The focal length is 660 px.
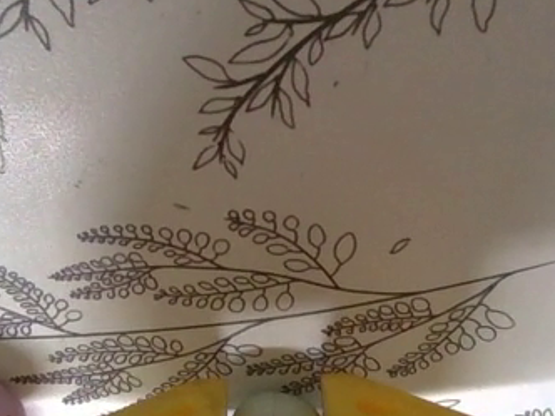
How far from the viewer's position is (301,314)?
0.291ft

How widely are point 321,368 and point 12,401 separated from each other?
1.72 inches

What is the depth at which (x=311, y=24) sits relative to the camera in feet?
0.212

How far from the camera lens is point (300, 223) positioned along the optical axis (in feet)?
0.261

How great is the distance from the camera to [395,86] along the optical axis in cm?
6.9

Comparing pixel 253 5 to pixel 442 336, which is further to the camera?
pixel 442 336

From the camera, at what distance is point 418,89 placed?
6.9 cm

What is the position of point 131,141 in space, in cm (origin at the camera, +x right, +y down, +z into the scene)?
(-1.6, -0.7, 7.2)

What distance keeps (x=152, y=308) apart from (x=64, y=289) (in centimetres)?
1.2

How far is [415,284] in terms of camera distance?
86 millimetres

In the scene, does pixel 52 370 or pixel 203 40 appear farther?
pixel 52 370

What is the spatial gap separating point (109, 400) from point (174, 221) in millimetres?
35

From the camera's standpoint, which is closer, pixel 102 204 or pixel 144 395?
pixel 102 204

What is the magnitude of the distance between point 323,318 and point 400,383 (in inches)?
0.70

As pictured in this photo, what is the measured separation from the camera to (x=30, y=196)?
76mm

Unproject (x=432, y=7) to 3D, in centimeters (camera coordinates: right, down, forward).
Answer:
(1.5, -2.0, 6.4)

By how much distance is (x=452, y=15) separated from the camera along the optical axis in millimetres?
64

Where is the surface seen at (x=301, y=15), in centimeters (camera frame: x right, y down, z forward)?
(0.2, -1.9, 6.4)

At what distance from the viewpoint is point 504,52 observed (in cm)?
6.7
